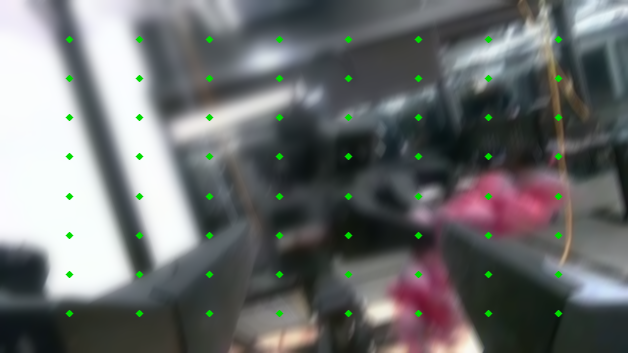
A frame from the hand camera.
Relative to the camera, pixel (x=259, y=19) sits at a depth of 3.44 m.
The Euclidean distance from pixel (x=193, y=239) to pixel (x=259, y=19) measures 2.59 m.
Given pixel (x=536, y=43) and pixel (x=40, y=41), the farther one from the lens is pixel (x=536, y=43).
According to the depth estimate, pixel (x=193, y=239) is 3.68 m from the camera.
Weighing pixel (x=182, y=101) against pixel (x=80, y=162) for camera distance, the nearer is pixel (x=80, y=162).
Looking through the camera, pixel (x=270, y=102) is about 3.61 m away.
